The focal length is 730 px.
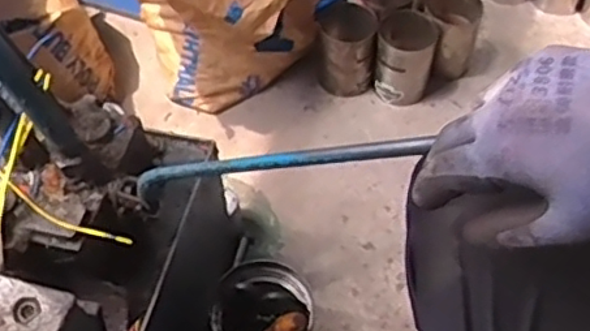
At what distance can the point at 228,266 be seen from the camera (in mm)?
1014

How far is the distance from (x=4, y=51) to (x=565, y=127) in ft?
1.39

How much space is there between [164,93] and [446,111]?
0.47m

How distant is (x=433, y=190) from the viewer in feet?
1.35

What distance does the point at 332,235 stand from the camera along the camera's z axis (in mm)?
1071

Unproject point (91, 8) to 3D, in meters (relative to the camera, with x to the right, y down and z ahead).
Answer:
(-0.375, -0.289, 1.341)

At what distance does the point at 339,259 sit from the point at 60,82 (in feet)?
1.61

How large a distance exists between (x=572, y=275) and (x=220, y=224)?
2.011 ft

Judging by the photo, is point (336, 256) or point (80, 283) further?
point (336, 256)

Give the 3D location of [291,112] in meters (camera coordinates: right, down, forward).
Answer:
(-0.007, -0.088, 1.219)

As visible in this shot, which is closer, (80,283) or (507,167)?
(507,167)

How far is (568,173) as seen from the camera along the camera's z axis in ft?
1.16

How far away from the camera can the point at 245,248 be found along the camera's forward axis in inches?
41.02

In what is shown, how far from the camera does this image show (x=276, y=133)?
1.19 meters

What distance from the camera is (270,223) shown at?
108.3 cm

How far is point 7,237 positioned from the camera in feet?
2.19

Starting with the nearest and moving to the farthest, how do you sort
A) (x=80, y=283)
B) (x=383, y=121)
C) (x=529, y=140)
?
(x=529, y=140)
(x=80, y=283)
(x=383, y=121)

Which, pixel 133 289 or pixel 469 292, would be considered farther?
pixel 133 289

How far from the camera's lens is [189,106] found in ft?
3.92

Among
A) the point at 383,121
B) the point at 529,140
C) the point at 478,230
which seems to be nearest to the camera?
the point at 529,140

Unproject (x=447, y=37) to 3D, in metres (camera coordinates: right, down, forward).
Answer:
(0.240, -0.202, 1.145)

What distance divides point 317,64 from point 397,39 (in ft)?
0.46

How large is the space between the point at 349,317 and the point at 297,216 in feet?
0.58
